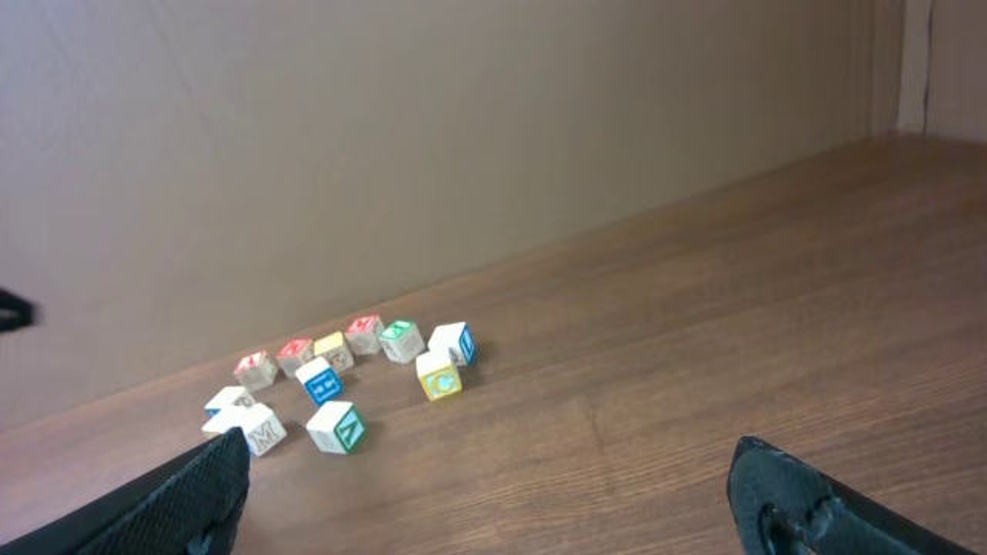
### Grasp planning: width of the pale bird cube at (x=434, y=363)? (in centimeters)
I'd put it at 3.2cm.

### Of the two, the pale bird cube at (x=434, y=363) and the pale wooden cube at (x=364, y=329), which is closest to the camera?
That's the pale bird cube.

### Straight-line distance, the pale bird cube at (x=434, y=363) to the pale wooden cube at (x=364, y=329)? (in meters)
~0.132m

